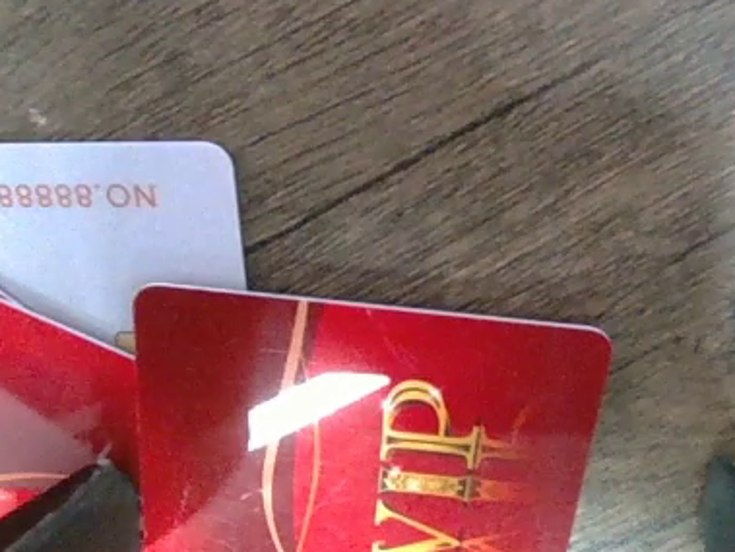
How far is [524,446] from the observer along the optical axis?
8.9 centimetres

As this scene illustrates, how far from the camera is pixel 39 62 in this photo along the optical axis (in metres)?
0.076

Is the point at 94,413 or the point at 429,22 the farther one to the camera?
the point at 94,413

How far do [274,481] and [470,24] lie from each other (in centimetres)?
5.8

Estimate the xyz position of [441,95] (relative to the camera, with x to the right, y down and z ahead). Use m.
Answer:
(0.007, -0.018, 0.074)

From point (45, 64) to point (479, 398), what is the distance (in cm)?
5.8

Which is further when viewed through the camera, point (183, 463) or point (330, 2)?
point (183, 463)

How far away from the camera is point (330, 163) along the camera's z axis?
7.8cm

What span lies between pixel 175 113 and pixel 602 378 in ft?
0.179

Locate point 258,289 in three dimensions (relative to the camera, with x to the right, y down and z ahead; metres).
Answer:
(-0.012, 0.001, 0.084)

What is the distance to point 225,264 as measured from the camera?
0.083m

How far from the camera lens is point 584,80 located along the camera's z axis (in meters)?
0.072

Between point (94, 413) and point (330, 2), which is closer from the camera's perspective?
point (330, 2)

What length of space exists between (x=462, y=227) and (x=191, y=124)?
30mm

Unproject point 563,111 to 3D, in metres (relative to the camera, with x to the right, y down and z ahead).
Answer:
(0.019, -0.016, 0.074)

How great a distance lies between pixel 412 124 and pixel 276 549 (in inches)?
2.25

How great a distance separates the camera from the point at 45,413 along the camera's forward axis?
9.2cm

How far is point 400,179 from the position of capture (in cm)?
7.8

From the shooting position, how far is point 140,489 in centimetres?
9.6

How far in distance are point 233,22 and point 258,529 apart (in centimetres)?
6.2

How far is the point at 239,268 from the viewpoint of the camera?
83 millimetres
